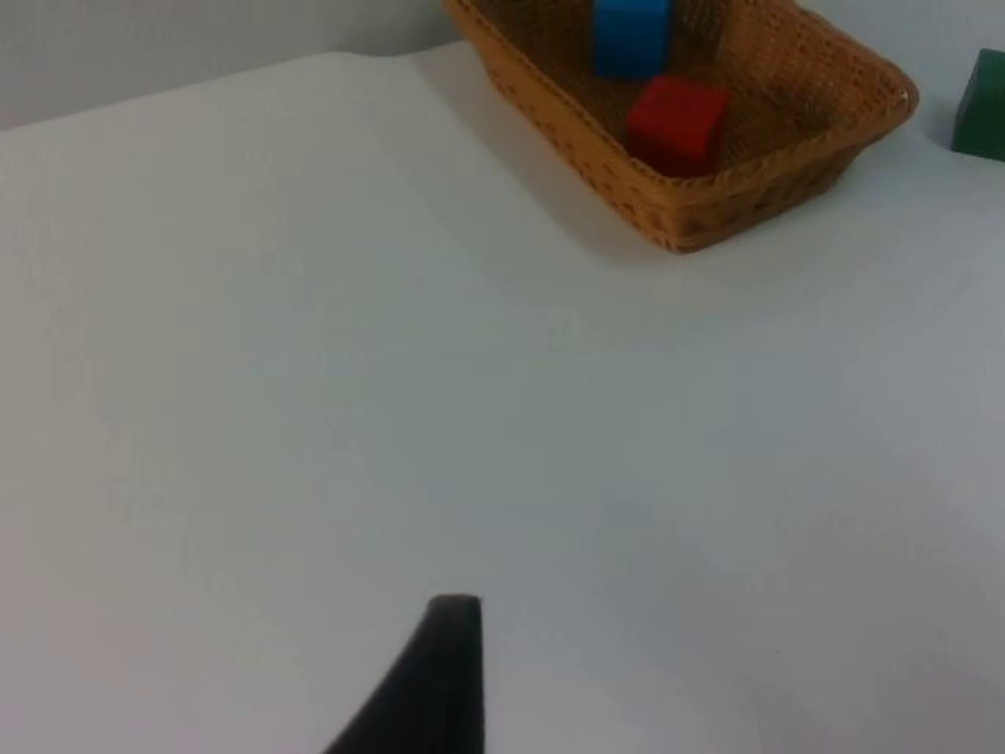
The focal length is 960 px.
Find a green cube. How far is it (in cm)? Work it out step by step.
Location: (979, 134)
Edge pixels: (979, 57), (979, 154)
Size in pixels = 154 - 57 = 97 px
Physical size ≈ 6.1 cm
Distance = focal length × physical size / size in pixels = 960 × 6.1 / 97 = 60.4 cm
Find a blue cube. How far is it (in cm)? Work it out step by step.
Location: (630, 27)
Edge pixels: (594, 39), (669, 39)
Size in pixels = 669 - 594 = 75 px
Physical size ≈ 5.1 cm
Distance = focal length × physical size / size in pixels = 960 × 5.1 / 75 = 65.3 cm
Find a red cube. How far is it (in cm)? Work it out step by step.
Location: (679, 117)
Edge pixels: (628, 117), (722, 136)
Size in pixels = √((722 - 628)² + (136 - 117)²) = 96 px
Physical size ≈ 5.8 cm
Distance = focal length × physical size / size in pixels = 960 × 5.8 / 96 = 58.0 cm
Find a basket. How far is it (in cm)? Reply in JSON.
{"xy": [814, 98], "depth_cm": 62.9}
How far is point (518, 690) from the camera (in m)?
0.41
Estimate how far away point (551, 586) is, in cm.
43.9
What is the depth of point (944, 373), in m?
0.52
